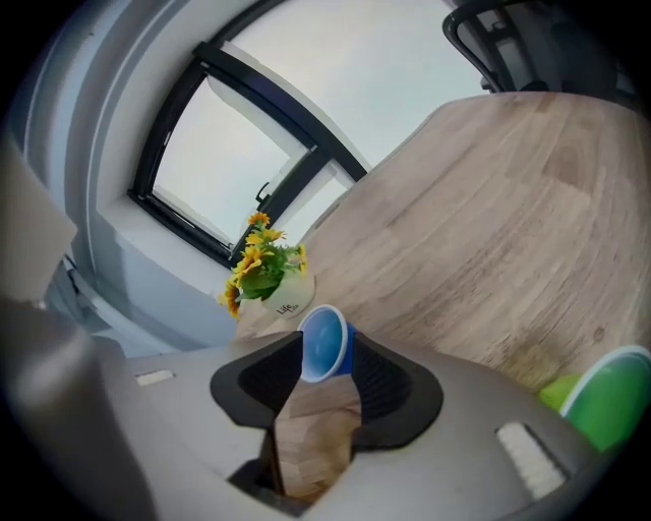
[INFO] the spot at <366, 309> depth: 206 mm
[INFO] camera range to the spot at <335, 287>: 284 mm
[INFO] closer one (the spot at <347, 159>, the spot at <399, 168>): The spot at <399, 168>
